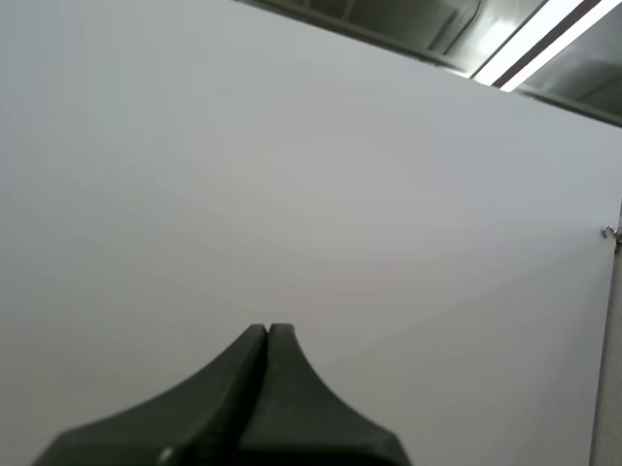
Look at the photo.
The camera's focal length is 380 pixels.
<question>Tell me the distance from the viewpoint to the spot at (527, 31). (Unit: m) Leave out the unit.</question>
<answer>1.582</answer>
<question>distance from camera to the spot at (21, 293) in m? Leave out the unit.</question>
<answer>0.406</answer>
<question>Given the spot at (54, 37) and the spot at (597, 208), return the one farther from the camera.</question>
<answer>spot at (597, 208)</answer>
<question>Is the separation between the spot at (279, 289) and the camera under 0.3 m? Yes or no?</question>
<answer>no</answer>
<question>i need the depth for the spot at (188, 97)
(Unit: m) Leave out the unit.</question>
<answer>0.445</answer>
